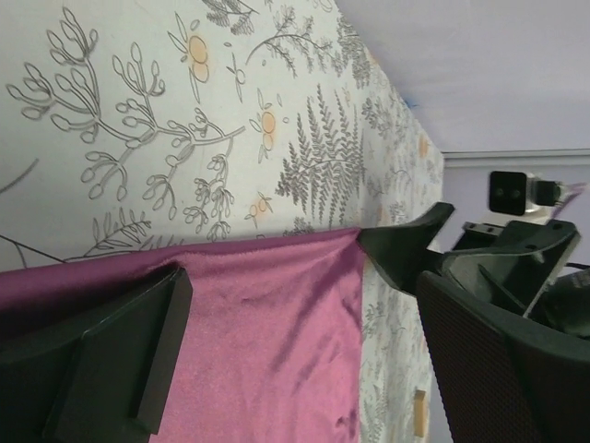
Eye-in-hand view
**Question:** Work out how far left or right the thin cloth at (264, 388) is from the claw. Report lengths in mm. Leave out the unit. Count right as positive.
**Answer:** -20

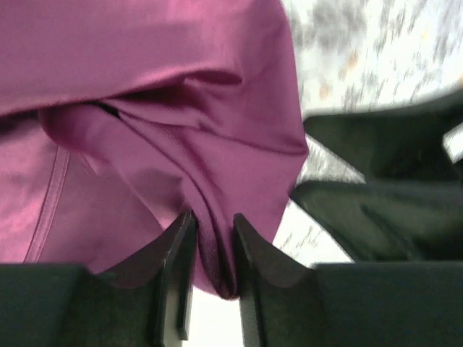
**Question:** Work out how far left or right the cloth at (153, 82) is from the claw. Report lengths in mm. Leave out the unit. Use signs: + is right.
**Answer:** -38

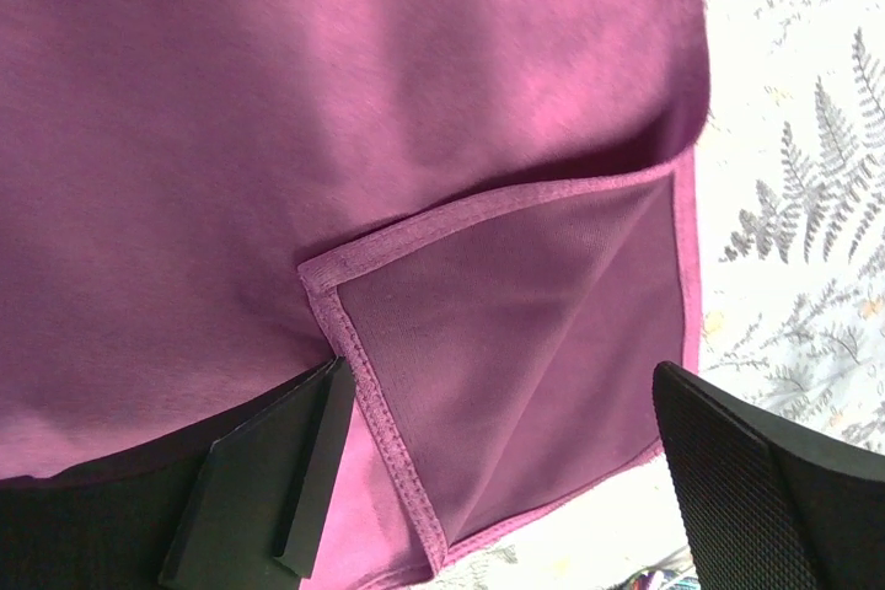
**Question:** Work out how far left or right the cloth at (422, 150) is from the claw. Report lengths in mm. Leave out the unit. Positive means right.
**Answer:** -19

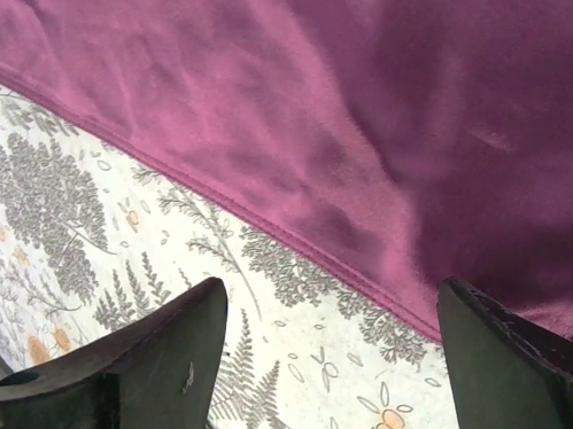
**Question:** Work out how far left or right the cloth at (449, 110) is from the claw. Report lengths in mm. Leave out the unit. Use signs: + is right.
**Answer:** 34

